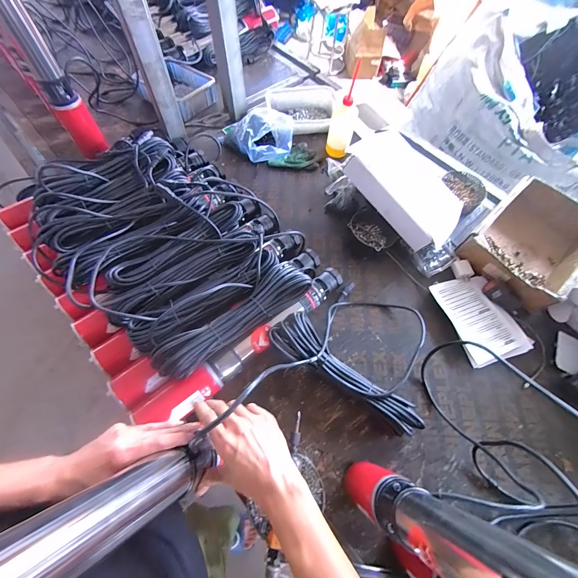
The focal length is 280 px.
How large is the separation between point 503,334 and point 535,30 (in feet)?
6.387

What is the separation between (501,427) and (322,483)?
423 millimetres

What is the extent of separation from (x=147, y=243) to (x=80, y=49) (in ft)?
3.898

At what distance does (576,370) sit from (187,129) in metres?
1.352

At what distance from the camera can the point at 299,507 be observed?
0.319 meters

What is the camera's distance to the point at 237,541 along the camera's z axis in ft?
3.804

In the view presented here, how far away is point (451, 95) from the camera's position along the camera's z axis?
152.6cm

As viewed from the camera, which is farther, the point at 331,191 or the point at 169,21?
the point at 169,21

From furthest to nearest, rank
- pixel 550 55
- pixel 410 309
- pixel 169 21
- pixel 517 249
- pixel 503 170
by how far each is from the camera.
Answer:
pixel 550 55, pixel 503 170, pixel 169 21, pixel 517 249, pixel 410 309

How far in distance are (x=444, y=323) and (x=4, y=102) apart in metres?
1.623

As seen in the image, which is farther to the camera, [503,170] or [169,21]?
[503,170]

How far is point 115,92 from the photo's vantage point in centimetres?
109.6

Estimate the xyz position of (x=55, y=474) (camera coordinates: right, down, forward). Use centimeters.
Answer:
(-28.4, 22.5, 34.2)

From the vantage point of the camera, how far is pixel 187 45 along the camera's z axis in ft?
3.817

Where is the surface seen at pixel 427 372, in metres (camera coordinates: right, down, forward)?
(0.323, 0.196, 0.659)

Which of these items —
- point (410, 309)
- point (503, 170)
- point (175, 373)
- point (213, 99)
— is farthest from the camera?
point (503, 170)

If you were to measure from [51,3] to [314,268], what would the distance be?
6.265 ft

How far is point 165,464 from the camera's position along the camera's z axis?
1.160 ft

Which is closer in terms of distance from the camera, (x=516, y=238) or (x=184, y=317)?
(x=184, y=317)

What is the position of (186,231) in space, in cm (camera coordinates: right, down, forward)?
(-24.8, -13.9, 68.1)

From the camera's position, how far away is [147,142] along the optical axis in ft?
2.528

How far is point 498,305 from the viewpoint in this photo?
731 mm

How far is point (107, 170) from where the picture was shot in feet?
2.411
